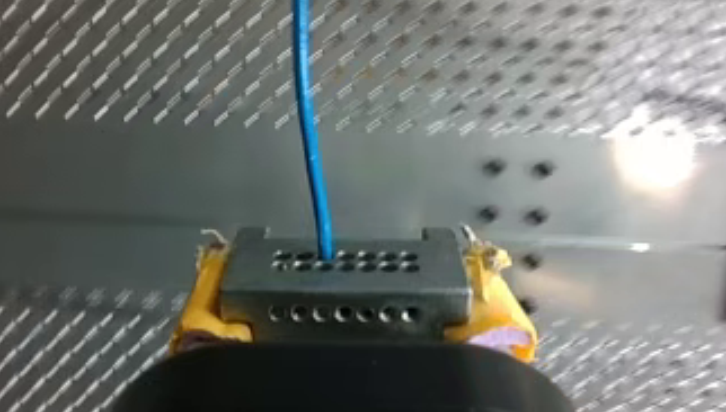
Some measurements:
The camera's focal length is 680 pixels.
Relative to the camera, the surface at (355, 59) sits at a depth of 45.9 cm.
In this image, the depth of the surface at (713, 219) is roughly 45.7 cm.
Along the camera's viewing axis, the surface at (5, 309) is 50.4 cm out.
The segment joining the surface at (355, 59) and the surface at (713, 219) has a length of 26.0 cm.
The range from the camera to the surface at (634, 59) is 44.5 cm.
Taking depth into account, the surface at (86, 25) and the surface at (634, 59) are 36.3 cm apart.
